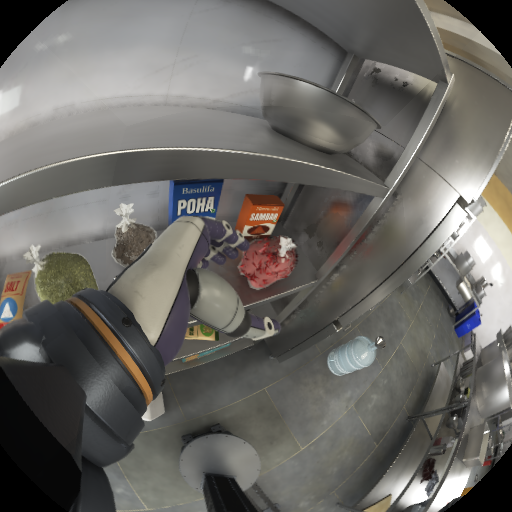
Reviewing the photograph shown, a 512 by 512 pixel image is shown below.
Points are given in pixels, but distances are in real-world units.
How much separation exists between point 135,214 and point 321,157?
0.567 m

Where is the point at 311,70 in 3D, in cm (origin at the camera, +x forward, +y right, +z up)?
(38.3, 17.5, 58.6)

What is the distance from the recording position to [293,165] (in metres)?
0.216

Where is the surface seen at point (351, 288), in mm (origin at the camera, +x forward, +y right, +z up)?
(666, 367, -125)

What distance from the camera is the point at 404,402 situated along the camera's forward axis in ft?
4.070

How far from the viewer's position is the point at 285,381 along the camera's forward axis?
1.259 meters

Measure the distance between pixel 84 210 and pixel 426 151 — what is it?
3.384 feet

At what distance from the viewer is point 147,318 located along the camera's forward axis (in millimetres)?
64

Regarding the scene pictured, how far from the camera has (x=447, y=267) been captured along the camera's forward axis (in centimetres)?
311.3

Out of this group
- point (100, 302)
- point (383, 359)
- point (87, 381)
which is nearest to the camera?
point (87, 381)

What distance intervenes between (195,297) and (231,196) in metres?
0.641

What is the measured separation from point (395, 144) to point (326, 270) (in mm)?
495

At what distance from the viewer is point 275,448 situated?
859 millimetres

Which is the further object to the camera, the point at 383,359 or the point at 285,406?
the point at 383,359

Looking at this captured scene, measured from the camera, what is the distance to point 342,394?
1259 mm

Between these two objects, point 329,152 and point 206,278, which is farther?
point 329,152

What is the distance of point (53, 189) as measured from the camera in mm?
92

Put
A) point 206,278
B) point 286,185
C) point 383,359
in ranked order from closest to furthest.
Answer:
point 206,278 → point 286,185 → point 383,359

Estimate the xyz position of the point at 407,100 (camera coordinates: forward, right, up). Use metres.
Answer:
(0.312, 0.466, 0.478)

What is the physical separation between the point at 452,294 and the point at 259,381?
5349 millimetres

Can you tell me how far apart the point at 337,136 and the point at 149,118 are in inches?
12.17

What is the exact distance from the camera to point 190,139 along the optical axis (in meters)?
0.161

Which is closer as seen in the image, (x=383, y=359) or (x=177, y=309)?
(x=177, y=309)
